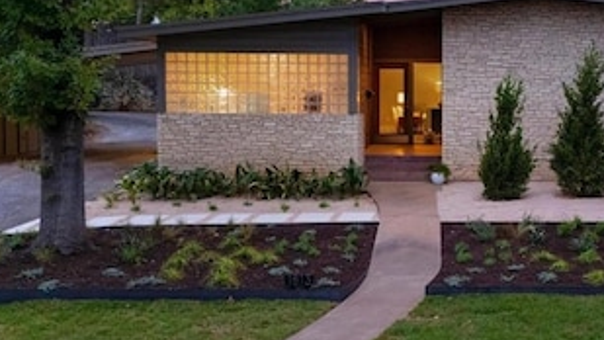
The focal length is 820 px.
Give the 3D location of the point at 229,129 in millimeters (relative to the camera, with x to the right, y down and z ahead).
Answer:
(-1208, -693, 14075)

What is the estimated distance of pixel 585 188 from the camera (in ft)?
39.8

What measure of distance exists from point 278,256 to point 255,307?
1.56 metres

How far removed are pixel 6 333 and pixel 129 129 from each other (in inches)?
744

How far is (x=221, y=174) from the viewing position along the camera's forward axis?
13.7m

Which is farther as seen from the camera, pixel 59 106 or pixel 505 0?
pixel 505 0

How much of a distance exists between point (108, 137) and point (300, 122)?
10938 mm

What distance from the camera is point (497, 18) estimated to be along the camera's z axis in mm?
13554

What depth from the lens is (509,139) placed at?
12.2m

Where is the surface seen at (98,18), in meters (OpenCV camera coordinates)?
(-2.11, -1.60, 8.74)

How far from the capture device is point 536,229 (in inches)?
371

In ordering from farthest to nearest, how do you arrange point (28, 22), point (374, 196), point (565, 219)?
point (374, 196), point (565, 219), point (28, 22)

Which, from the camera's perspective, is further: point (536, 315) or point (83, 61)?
point (83, 61)

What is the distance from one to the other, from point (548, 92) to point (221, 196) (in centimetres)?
570

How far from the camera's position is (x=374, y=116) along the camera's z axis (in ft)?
58.2

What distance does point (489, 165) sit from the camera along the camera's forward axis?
1209 centimetres

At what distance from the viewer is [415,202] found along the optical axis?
39.6ft

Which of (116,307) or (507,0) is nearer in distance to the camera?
(116,307)

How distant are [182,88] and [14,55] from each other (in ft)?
20.0

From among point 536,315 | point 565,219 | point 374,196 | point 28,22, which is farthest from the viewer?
point 374,196

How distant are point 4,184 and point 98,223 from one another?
4.72 metres

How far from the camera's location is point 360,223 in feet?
34.8

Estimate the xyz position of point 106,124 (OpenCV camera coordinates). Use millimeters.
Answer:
(-6206, -1515, 27017)
